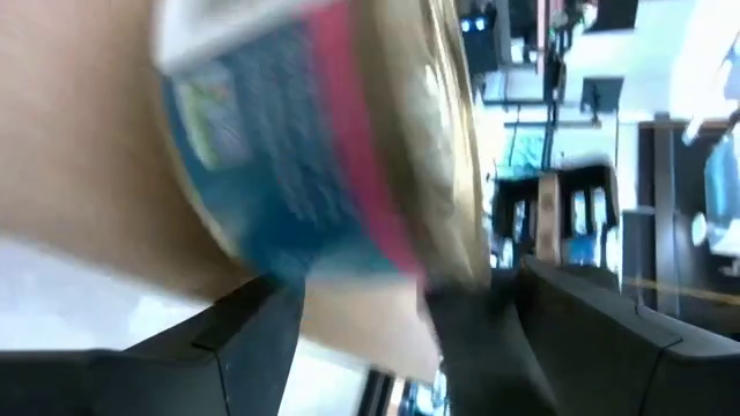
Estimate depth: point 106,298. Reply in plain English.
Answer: Looking through the camera, point 106,298 is about 21.1 centimeters away.
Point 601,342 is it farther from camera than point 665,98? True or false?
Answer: false
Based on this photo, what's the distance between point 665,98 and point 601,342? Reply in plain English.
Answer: The distance from point 665,98 to point 601,342 is 468.8 centimeters.
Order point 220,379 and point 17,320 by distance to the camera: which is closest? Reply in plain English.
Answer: Between point 220,379 and point 17,320, the one more in the foreground is point 220,379.
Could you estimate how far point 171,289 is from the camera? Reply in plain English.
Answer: The camera is separated from point 171,289 by 8.2 centimeters.
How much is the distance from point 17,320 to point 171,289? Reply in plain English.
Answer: The vector from point 17,320 to point 171,289 has a length of 16.0 centimeters.
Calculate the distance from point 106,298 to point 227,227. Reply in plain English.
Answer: Going straight from point 106,298 to point 227,227 covers 18.6 centimeters.
